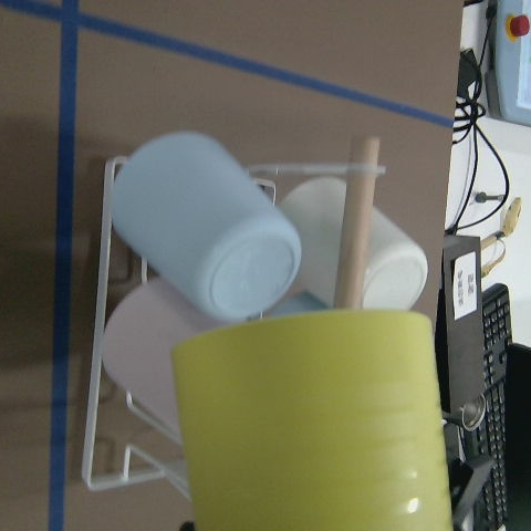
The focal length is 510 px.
Give me the signed offset of the cup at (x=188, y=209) from the camera along each of the axes x right, y down, z forward, in cm. -> [-4.0, -2.5, 23.3]
